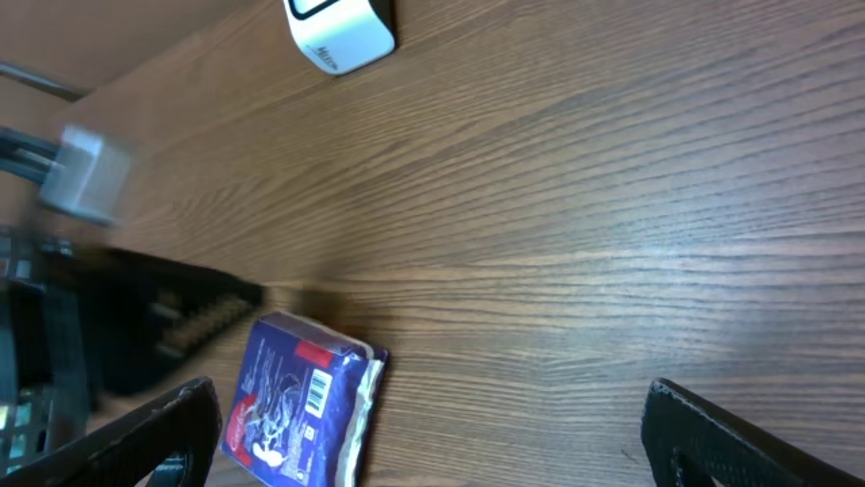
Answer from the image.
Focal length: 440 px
1. What forward distance along the gripper's axis separates the fingertips from the white scanner at (341, 27) (centimeters)?
36.7 cm.
2. In the wrist camera's image, what's the vertical gap between the white scanner at (341, 27) and the gripper's pointing direction (centimeters)?
Up by 8.3 cm.
3. How much lateral travel brings the tool tip in line with the white scanner at (341, 27) (centimeters)?
Left by 8.2 cm.
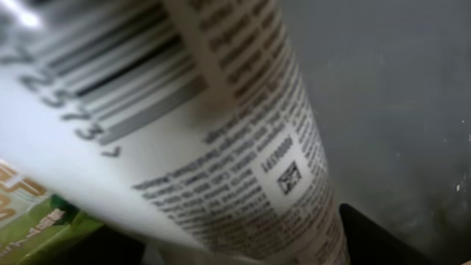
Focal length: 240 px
4. How much lateral travel brings the tool tip in line with the green packet at (45, 225) (centimeters)?
Left by 5.4 cm.
